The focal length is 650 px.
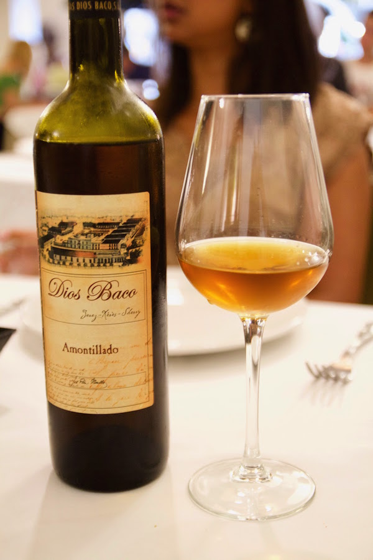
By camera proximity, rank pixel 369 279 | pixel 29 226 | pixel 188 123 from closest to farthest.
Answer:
pixel 369 279 → pixel 188 123 → pixel 29 226

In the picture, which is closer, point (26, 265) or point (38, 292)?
point (38, 292)

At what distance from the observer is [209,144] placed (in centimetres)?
56

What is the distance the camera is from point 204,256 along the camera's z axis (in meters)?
0.58

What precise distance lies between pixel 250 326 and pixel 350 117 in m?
1.52

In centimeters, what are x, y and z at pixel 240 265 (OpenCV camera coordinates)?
(5, -1, 57)

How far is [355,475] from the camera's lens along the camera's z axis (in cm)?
59

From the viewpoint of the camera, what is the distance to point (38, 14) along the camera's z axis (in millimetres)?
5562

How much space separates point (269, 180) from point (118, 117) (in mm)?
138

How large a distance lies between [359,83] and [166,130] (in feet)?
8.14

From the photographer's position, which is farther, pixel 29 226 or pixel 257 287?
pixel 29 226

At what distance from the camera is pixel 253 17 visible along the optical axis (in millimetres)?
1941

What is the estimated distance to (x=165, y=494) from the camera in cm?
56

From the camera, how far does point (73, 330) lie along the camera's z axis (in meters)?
0.54

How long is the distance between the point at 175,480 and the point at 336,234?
55.9 inches

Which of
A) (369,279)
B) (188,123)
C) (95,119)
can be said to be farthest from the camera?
(188,123)

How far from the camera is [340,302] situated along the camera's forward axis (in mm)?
1920

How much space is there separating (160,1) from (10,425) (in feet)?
4.78

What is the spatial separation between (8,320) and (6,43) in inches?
209

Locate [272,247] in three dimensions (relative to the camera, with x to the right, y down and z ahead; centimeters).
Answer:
(8, -3, 58)

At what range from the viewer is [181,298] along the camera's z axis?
1.04 metres

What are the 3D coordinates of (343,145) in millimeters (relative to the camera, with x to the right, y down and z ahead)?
(464, -396, 1911)

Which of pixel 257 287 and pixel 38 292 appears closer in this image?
pixel 257 287
